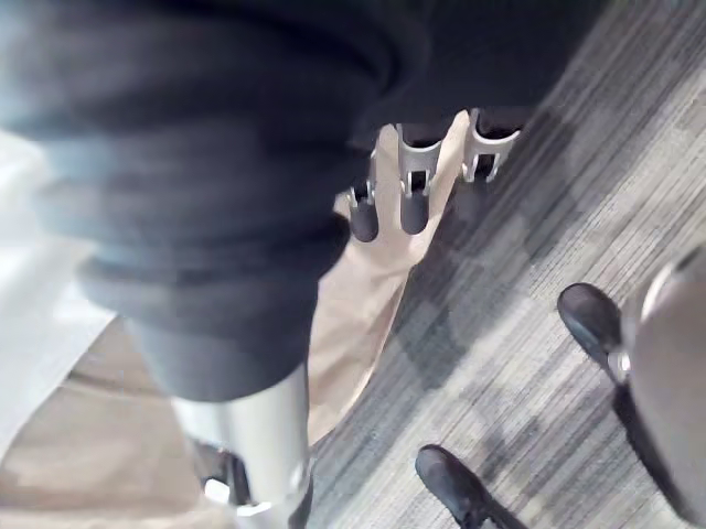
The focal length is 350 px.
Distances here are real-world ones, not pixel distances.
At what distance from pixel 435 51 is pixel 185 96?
54 mm

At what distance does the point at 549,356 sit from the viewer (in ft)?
1.817

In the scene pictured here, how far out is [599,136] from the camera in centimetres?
53.8

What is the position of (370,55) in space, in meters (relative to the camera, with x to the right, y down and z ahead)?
(0.007, -0.046, 0.070)

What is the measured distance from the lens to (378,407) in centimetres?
66.8

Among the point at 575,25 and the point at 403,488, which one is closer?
the point at 575,25

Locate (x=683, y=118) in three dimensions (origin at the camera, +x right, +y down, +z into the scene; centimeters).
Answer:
(50.2, -23.6, 49.5)

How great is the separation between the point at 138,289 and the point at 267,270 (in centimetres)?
2.8

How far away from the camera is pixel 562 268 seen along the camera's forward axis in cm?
55.3

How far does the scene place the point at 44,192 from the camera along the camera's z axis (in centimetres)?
7.7

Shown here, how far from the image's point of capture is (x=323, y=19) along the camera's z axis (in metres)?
0.061

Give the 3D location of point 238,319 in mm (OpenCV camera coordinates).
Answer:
(-23, 9, 83)

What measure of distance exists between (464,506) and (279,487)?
0.496 meters

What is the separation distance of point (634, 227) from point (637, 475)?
362 mm

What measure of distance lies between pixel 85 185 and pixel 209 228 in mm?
27

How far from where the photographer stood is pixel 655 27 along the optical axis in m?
0.512

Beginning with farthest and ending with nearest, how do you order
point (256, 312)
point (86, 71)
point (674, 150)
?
point (674, 150) → point (256, 312) → point (86, 71)

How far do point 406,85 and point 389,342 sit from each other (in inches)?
24.02

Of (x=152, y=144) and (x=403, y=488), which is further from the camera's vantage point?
(x=403, y=488)

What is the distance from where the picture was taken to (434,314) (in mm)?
631

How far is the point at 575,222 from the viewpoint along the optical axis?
0.548m

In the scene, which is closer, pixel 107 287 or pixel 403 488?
pixel 107 287

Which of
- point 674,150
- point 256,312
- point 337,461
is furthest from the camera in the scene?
point 337,461
